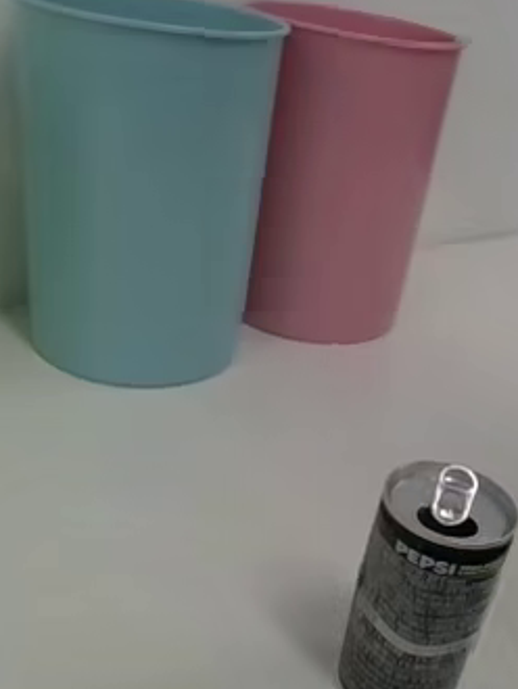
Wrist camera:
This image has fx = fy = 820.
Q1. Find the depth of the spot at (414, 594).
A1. The depth is 29.6 cm.

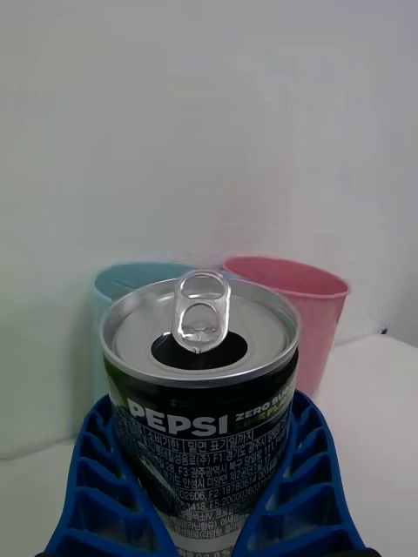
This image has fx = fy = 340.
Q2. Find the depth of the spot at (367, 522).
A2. The depth is 37.0 cm.

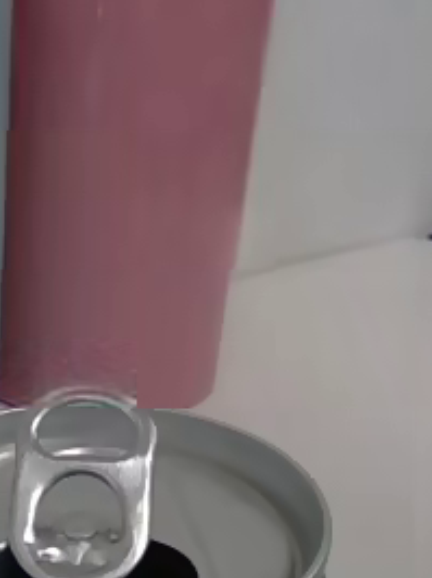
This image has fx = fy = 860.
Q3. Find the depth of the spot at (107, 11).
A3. The depth is 38.4 cm.

